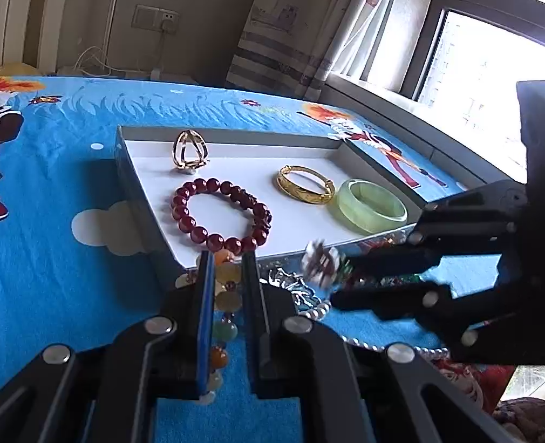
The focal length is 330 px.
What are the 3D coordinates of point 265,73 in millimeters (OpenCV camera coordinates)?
(-15, -464, 980)

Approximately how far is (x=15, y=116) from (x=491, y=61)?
4.086ft

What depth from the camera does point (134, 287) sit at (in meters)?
0.17

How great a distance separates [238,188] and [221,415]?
0.590ft

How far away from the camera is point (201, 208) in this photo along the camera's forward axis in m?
0.25

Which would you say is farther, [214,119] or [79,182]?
[214,119]

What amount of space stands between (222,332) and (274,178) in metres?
0.23

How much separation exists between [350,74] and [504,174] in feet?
1.99

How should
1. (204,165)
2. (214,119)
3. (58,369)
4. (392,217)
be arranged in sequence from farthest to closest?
(214,119) → (392,217) → (204,165) → (58,369)

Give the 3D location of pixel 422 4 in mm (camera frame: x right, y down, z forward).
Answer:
(560, -726, 897)

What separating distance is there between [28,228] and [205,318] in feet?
0.53

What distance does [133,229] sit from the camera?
0.693 ft

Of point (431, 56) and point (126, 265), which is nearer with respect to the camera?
point (126, 265)

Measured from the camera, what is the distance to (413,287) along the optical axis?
0.15 metres

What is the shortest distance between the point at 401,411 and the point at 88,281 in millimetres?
167

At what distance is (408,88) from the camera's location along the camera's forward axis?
1082mm

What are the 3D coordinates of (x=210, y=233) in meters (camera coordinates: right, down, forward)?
(-0.043, 0.009, 0.230)

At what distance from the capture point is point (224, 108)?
47.4cm

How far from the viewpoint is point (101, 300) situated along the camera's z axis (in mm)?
159

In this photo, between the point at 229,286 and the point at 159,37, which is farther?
the point at 159,37

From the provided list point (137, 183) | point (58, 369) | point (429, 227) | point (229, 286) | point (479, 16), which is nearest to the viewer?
point (58, 369)

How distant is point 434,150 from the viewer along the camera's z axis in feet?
2.12

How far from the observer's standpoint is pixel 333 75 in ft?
2.81
